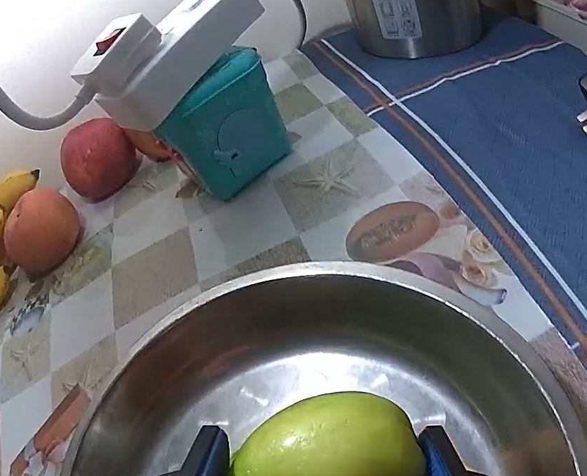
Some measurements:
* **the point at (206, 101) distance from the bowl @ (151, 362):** 6.0 inches.
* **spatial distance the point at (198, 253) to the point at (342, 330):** 4.9 inches.
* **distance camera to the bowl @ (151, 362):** 8.0 inches.
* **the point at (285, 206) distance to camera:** 11.0 inches.
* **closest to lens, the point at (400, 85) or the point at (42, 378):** The point at (42, 378).
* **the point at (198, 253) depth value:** 11.0 inches.
